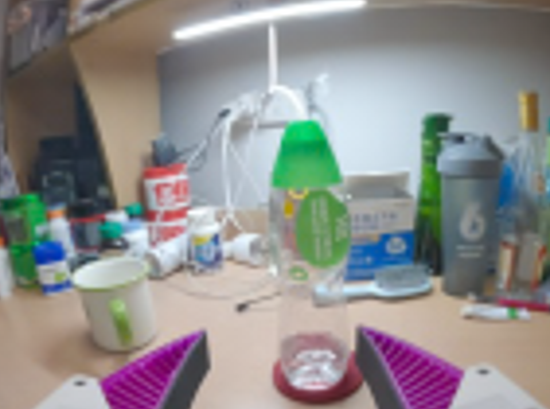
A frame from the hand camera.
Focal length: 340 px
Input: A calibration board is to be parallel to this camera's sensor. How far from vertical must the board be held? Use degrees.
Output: About 12°.
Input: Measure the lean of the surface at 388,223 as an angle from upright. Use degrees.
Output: About 1°.
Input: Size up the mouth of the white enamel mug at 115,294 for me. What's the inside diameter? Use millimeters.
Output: About 91 millimetres.
